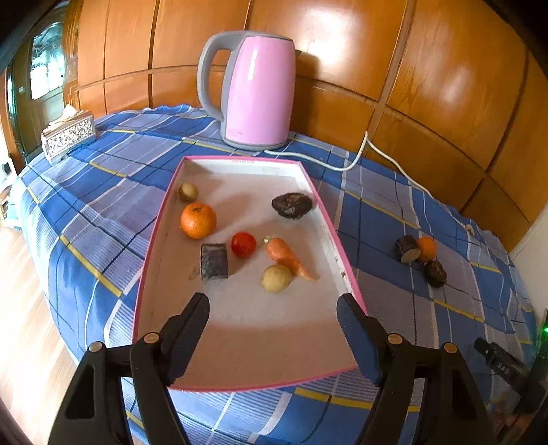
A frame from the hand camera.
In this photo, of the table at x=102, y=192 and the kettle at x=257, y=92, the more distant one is the kettle.
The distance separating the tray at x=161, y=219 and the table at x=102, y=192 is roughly 6.8 inches.
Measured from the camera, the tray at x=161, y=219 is 8.0 inches away.
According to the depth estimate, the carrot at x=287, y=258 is 8.1 inches from the camera.
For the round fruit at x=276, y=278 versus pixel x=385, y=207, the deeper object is pixel x=385, y=207.
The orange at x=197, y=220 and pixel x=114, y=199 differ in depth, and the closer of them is the orange at x=197, y=220.
